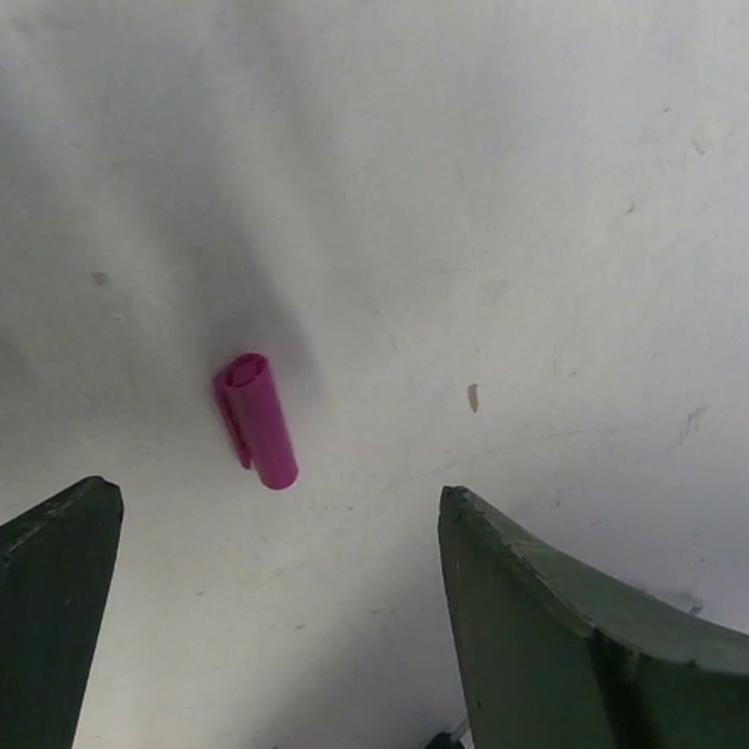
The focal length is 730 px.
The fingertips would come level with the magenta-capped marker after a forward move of 3 cm.
